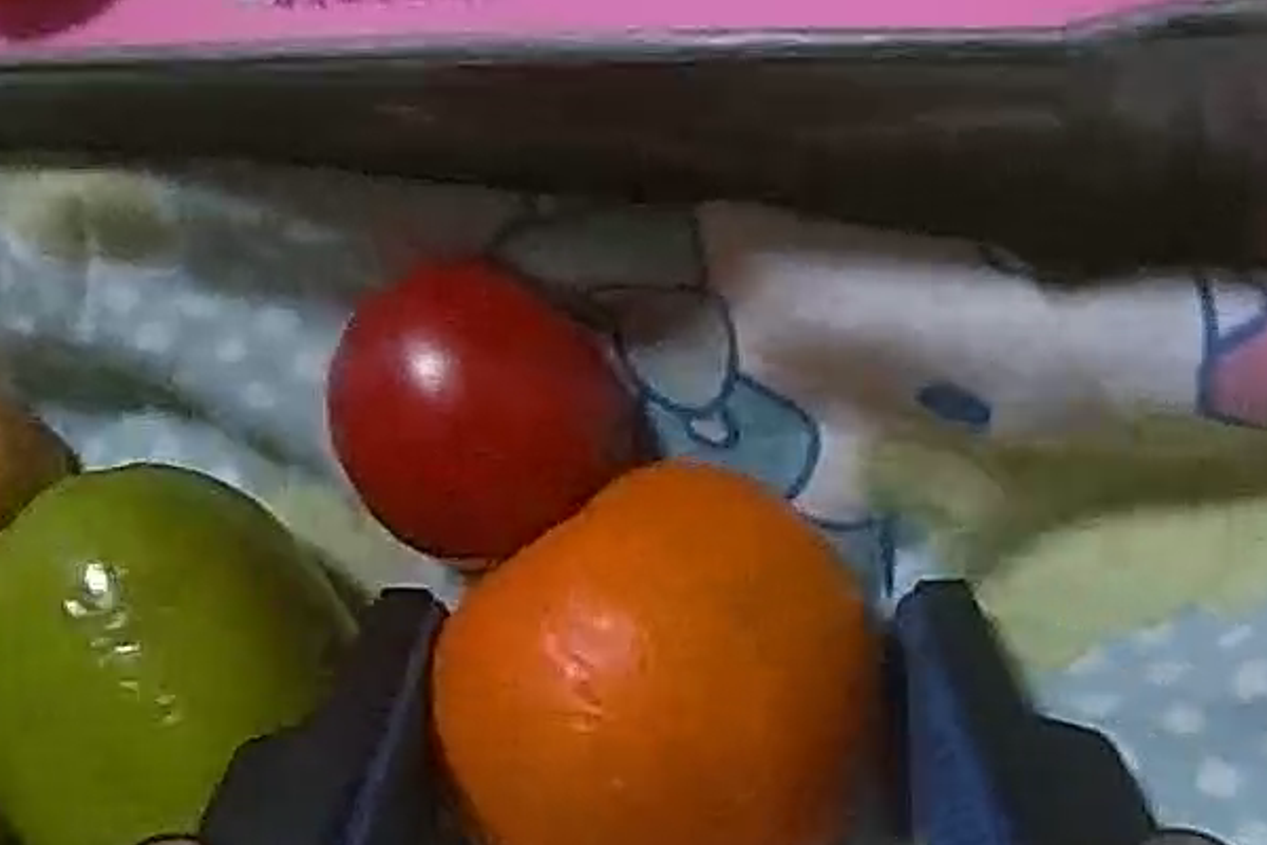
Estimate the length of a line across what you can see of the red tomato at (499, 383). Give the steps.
Real span ≈ 2.7 cm
Opposite edges: (353, 489), (585, 323)
Apparent span = sqrt((585 - 353)^2 + (489 - 323)^2) = 285 px
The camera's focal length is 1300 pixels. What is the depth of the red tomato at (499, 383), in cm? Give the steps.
Depth = focal length * real span / apparent span = 1300 * 2.7 / 285 = 12.3 cm
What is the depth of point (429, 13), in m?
0.15
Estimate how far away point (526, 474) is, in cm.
11.8
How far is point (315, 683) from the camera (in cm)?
11.2
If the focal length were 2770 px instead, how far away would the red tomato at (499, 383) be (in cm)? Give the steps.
Depth = focal length * real span / apparent span = 2770 * 2.7 / 285 = 26.2 cm
